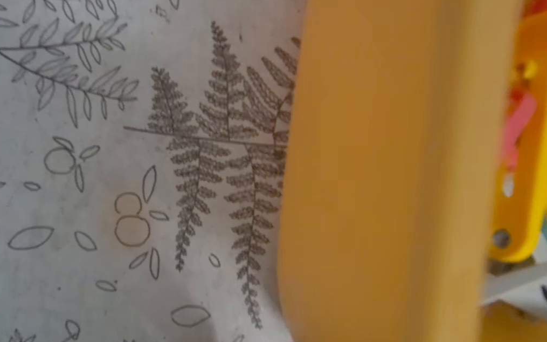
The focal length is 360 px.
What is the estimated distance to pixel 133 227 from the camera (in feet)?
0.28

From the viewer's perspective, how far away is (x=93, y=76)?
0.08 metres

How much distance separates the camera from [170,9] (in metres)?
0.09

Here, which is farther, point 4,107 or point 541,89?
point 541,89

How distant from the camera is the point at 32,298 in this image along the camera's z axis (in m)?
0.08

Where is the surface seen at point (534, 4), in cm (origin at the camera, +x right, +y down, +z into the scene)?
(7.0, -4.4, 12.4)

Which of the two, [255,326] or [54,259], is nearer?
[54,259]

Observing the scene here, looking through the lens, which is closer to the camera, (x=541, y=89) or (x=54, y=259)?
(x=54, y=259)

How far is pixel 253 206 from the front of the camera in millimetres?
99

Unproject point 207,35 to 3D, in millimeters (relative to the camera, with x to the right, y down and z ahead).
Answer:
(-18, -33, 93)

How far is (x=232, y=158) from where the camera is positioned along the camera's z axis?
9.7 cm

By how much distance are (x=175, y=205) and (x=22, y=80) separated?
47mm

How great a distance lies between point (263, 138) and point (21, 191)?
0.06 meters

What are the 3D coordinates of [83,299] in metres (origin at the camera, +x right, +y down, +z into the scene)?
(-0.046, 0.030, 0.081)

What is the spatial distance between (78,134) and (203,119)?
3.2 centimetres

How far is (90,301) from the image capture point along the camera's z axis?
82 mm

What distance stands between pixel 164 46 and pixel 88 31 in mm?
19

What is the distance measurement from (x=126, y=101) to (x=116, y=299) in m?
0.05

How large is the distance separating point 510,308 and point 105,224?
0.12 metres

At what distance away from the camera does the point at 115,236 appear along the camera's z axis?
0.08m

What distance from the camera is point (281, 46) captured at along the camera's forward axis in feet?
0.33
